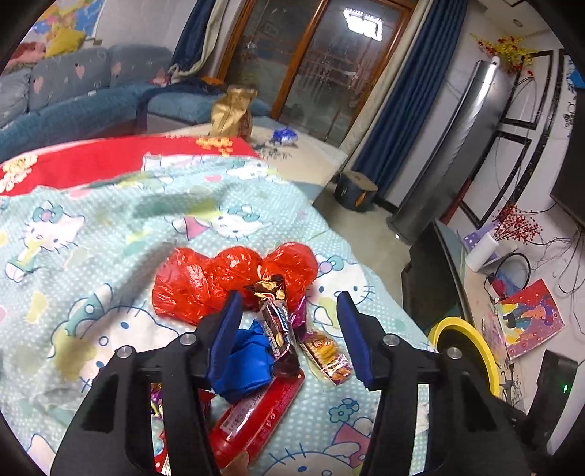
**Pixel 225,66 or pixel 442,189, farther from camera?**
pixel 225,66

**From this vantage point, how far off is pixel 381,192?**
around 1.94 meters

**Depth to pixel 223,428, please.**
around 0.10 meters

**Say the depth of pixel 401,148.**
around 1.67 meters

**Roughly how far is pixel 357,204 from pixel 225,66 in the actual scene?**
around 2.10 meters

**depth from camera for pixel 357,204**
around 1.72 meters

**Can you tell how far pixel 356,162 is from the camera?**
around 1.85 meters

